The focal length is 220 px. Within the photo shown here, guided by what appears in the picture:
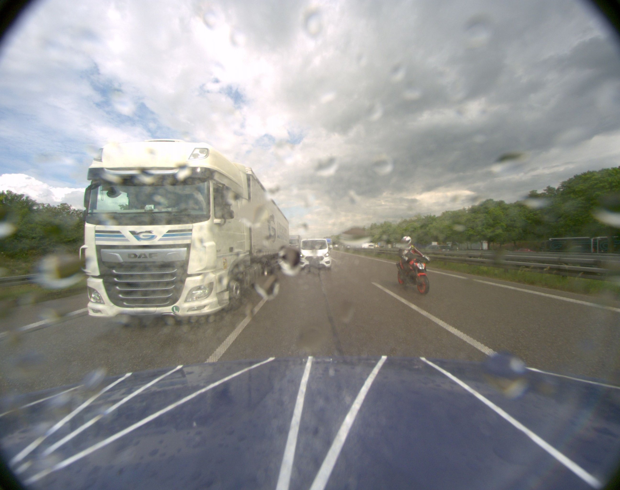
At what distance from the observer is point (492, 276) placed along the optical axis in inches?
344

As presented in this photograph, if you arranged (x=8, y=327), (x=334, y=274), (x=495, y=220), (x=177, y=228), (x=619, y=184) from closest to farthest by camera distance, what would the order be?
(x=177, y=228) < (x=8, y=327) < (x=334, y=274) < (x=619, y=184) < (x=495, y=220)

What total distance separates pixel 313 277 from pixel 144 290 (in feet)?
26.1

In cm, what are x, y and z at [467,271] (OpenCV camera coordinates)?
(734, 113, 1022)

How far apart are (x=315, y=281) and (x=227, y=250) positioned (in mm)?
5676

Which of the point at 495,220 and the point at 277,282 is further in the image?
the point at 495,220

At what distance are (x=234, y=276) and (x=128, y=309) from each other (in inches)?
85.3

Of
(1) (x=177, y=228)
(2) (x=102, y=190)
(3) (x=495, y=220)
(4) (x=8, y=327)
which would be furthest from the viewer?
(3) (x=495, y=220)

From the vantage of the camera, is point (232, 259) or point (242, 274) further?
point (242, 274)

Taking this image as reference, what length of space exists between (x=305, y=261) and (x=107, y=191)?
913 centimetres

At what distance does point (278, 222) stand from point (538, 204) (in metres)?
48.8

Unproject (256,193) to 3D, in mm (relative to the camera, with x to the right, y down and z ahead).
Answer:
(-1943, -1897, 7677)

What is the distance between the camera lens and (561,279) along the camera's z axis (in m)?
6.72

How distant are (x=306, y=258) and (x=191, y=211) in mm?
7021

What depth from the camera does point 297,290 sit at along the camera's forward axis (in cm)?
810

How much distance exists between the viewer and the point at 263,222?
893cm

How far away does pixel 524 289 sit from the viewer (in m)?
7.16

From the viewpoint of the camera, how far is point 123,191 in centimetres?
421

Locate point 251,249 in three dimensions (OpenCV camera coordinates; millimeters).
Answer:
(-1903, 72, 6934)

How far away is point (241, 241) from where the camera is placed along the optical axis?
5.90m

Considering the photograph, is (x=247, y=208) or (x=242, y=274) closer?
(x=242, y=274)

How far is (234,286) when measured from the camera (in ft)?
17.5

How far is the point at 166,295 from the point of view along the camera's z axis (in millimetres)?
3940
